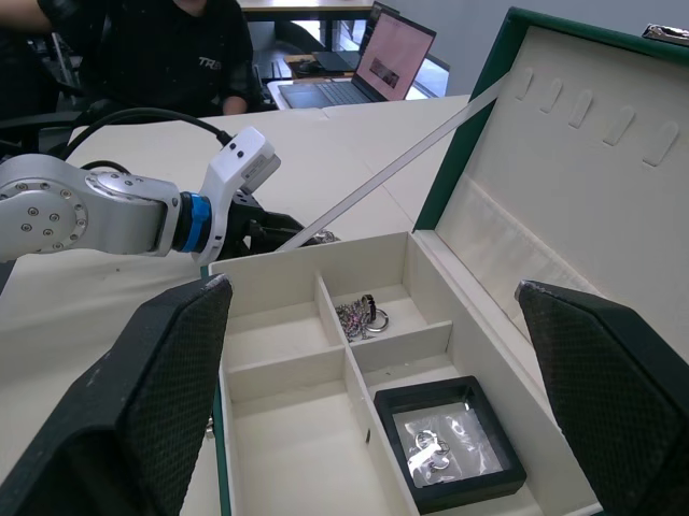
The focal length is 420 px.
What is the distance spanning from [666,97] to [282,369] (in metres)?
0.248

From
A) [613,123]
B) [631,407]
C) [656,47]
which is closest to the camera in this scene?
[631,407]

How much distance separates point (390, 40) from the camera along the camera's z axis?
1151 millimetres

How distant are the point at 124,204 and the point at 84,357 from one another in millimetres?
116

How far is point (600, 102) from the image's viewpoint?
0.225 metres

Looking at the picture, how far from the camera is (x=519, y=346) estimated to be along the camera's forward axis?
9.91 inches

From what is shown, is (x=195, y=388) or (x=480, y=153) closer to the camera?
(x=195, y=388)

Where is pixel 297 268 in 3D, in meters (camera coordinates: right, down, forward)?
(-0.035, 0.007, 0.324)

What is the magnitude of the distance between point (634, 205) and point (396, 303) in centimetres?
18.4

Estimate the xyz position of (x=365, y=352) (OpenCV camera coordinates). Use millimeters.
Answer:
(15, 61, 279)

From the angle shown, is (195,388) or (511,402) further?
(511,402)

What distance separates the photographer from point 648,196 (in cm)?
20.3

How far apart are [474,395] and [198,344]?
0.225 meters

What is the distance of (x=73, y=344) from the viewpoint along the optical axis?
31.6 cm

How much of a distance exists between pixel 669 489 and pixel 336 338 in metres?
0.234

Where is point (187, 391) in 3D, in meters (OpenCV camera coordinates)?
(-0.027, 0.023, 0.073)

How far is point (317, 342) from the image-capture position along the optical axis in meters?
0.316

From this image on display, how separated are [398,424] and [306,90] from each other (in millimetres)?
1161

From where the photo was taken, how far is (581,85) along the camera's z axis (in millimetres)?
236

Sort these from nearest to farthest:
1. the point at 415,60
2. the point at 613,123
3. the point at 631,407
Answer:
the point at 631,407
the point at 613,123
the point at 415,60

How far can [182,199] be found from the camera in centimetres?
32.3

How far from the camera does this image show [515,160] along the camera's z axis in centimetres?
28.1
